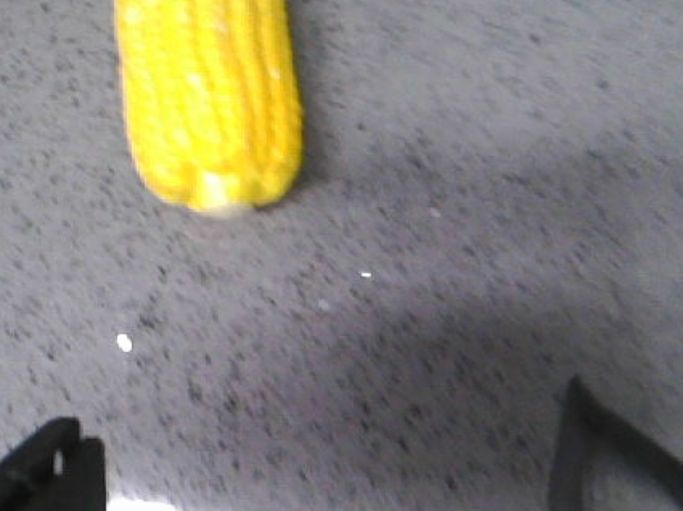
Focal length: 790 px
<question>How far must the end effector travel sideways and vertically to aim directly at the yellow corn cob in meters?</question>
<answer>Left: 0.031 m, up: 0.038 m.</answer>
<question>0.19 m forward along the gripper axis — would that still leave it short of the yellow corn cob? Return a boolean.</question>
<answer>False</answer>
